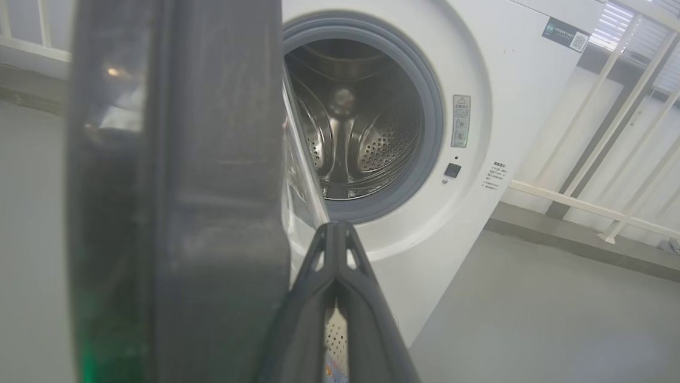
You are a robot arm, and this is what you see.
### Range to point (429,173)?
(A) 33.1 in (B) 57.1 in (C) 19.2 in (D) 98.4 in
C

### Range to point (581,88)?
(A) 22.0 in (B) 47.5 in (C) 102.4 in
B

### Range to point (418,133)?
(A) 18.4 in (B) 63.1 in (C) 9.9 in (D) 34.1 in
A

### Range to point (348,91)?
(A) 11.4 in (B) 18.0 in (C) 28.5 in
C

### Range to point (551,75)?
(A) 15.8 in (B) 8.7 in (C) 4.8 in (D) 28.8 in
A

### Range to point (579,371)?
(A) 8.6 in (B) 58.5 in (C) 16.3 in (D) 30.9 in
D

